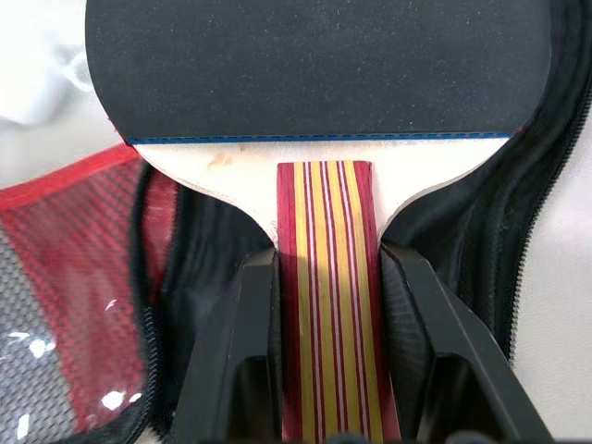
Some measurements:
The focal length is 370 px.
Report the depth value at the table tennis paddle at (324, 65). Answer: 10.0cm.
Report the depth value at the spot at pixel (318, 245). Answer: 8.5cm.
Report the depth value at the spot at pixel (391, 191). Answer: 9.6cm.
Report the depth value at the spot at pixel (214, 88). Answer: 10.1cm.
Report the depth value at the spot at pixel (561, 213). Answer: 14.1cm.
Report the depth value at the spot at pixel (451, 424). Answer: 6.2cm.
